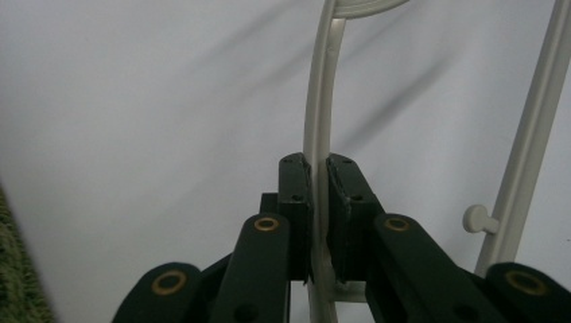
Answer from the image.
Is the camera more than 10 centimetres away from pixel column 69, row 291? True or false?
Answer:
True.
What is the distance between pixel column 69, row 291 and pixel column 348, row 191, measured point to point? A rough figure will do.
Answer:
Around 16 centimetres.
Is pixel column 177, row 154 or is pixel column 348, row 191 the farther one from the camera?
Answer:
Looks like pixel column 177, row 154.
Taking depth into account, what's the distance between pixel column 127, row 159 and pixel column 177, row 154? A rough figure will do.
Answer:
Roughly 3 centimetres.
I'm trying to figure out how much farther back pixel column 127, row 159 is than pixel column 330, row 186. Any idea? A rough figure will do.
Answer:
Pixel column 127, row 159 is 9 centimetres farther back.
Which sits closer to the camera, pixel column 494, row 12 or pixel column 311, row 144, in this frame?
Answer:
That would be pixel column 311, row 144.
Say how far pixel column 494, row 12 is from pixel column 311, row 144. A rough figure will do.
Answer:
It comes to 21 centimetres.
